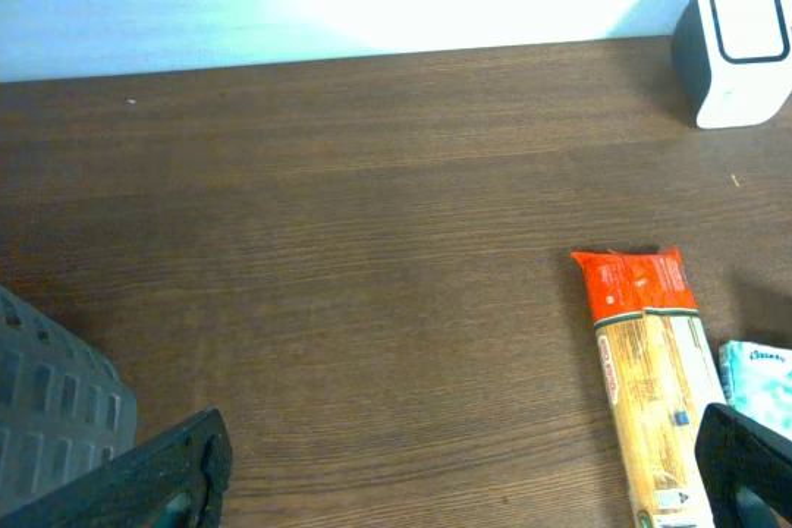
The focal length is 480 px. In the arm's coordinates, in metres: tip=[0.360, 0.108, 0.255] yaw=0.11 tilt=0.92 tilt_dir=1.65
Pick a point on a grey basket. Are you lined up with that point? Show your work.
Grey basket: at (65, 402)
Where the gripper would land if it went straight down: (449, 481)
Error right in the image ~ -0.204 m
Error up in the image ~ 0.032 m
Image right, in the arm's axes = (cos(yaw), sin(yaw)) = (cos(0.11), sin(0.11)) = (0.994, 0.110)
Image up, in the arm's axes = (-sin(yaw), cos(yaw)) = (-0.110, 0.994)
Move = error right * image right + error up * image up = -0.204 * (0.994, 0.110) + 0.032 * (-0.110, 0.994) = (-0.206, 0.009) m
Goal = tip + move = (0.360, 0.108) + (-0.206, 0.009) = (0.154, 0.117) m
Distance to move = sqrt((-0.206)**2 + 0.009**2) = 0.206 m
Lined up (within 0.02 m)? 0.206 >= 0.02, so no
